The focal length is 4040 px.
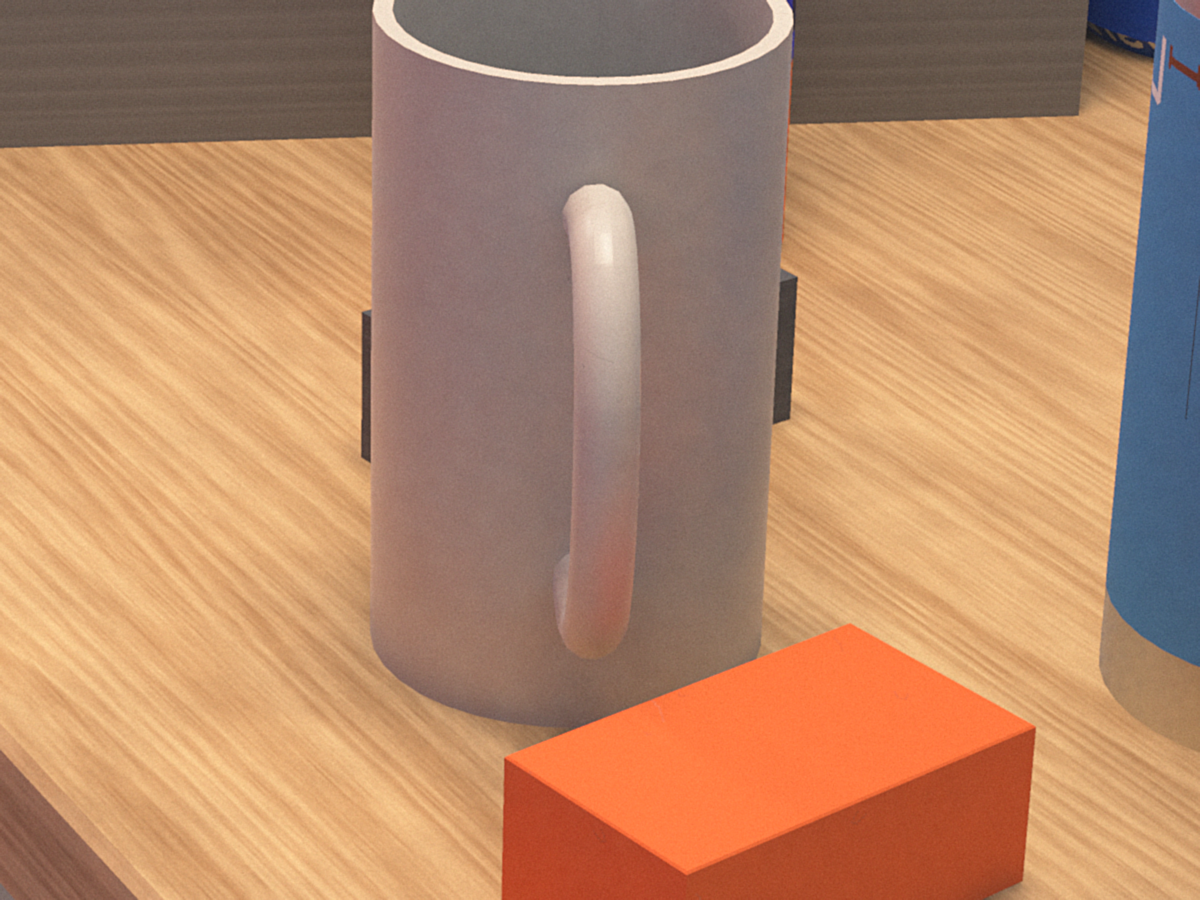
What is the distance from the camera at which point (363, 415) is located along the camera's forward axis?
72.8 centimetres

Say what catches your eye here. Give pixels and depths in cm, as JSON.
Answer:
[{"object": "mug", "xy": [490, 340], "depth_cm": 61.9}]

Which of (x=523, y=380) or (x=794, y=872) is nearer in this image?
(x=794, y=872)

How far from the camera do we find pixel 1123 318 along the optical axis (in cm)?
79.9

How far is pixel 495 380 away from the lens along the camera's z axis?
622 mm

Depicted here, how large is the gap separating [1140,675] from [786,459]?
0.353 feet

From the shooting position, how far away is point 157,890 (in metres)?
0.599

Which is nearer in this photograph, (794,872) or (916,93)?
(794,872)

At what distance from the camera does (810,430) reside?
0.748 m

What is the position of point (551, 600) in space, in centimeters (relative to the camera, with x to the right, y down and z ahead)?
(-0.8, 2.4, 63.6)

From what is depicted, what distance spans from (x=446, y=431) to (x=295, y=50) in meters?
0.252

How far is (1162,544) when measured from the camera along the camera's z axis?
0.638 meters

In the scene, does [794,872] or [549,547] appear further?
[549,547]

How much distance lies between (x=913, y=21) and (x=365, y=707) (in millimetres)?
290

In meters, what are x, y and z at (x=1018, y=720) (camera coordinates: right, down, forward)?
(0.062, 0.040, 0.597)

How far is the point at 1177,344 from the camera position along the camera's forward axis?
62.4 cm

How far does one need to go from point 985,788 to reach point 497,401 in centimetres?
9.7

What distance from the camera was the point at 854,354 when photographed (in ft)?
2.559
